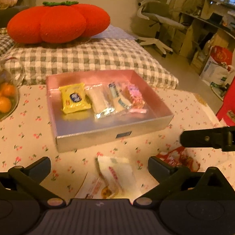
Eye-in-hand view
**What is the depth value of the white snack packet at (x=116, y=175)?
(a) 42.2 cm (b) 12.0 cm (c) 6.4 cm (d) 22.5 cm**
d

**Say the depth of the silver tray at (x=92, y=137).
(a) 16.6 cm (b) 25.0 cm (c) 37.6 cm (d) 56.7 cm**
b

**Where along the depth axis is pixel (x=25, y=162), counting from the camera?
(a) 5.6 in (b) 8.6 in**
b

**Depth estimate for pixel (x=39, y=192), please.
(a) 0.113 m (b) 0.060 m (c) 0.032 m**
b

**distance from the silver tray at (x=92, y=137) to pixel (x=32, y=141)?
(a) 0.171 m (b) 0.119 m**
b

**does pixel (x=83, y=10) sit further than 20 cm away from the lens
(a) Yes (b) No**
a

